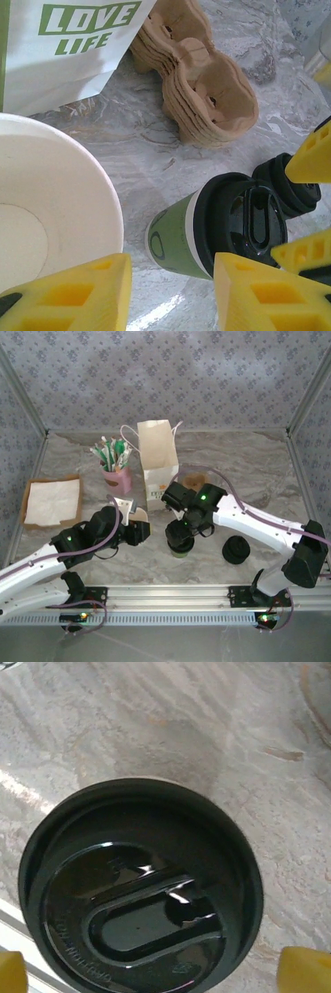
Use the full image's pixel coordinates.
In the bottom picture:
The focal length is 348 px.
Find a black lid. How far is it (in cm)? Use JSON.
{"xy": [138, 905], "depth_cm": 11.1}
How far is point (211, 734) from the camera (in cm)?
21.3
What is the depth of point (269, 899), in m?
0.240
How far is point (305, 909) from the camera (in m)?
0.239
